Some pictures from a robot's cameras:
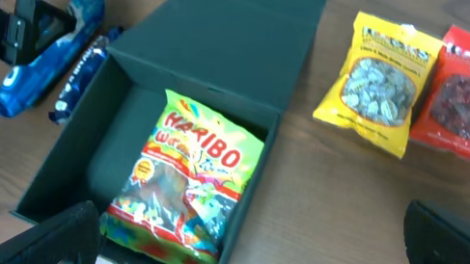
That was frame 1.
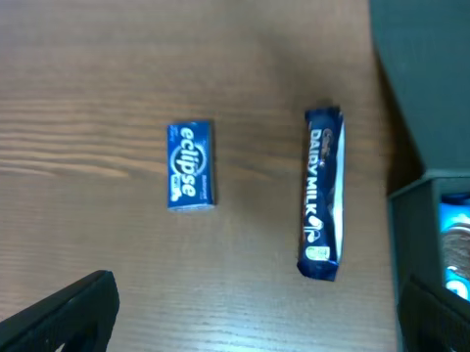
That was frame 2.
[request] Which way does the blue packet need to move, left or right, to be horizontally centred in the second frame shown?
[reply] Left.
